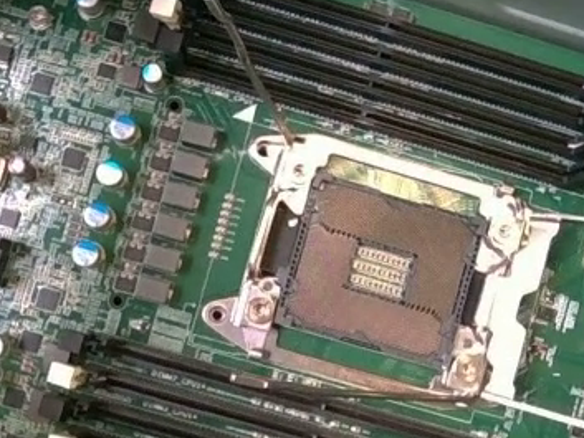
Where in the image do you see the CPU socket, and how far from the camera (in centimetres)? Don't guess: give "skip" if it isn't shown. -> (379, 265), 21.7 centimeters
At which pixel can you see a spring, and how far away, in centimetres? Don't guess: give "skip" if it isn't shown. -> skip
